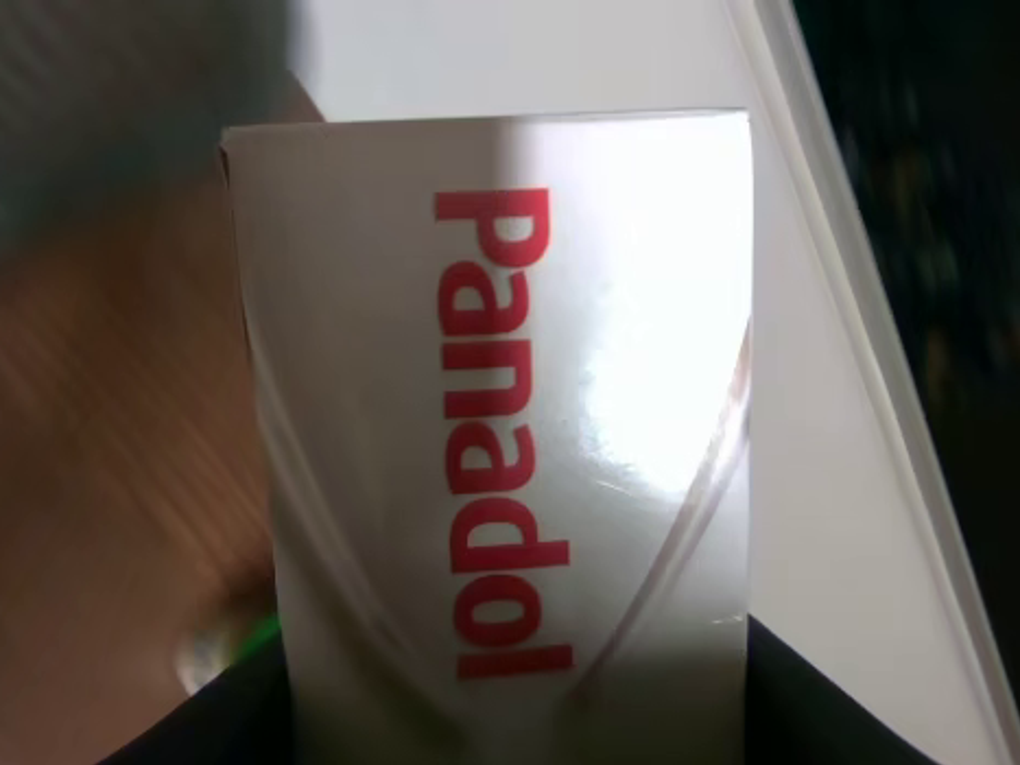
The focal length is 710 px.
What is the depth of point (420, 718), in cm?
7.1
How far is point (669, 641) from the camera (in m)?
0.074
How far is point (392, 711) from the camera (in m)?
0.072
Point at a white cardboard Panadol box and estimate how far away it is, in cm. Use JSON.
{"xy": [496, 263], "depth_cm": 6.6}
